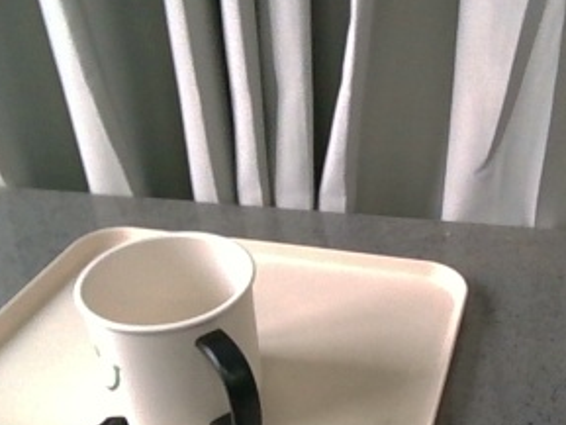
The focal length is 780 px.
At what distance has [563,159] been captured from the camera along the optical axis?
1.905ft

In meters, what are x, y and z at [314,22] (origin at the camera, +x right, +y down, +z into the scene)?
(0.025, -0.143, 0.604)

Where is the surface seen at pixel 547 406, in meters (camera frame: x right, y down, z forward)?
(0.155, 0.114, 0.438)

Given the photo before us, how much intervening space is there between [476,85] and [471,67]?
13 millimetres

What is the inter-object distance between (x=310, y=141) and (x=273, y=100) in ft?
0.145

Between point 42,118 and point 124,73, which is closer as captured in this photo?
point 124,73

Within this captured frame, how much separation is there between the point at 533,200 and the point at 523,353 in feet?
0.525

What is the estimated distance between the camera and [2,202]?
74.1 centimetres

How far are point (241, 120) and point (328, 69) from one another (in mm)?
85

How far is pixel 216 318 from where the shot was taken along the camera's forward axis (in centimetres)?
39.7

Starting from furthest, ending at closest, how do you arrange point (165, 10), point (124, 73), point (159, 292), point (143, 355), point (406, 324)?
point (124, 73), point (165, 10), point (406, 324), point (159, 292), point (143, 355)

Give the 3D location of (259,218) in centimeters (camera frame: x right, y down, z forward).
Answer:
(-1.9, 0.6, 67.8)

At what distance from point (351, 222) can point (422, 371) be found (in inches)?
8.18

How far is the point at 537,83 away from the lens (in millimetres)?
544

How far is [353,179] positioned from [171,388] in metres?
0.295

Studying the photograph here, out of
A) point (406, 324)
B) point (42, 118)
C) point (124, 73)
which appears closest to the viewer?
point (406, 324)

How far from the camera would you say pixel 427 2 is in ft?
1.891

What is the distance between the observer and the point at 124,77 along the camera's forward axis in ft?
2.281

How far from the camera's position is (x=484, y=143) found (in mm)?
588

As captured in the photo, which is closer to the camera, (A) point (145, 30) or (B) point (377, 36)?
(B) point (377, 36)

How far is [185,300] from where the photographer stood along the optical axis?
0.482m

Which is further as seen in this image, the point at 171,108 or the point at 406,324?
the point at 171,108

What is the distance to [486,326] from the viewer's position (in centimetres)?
51.4
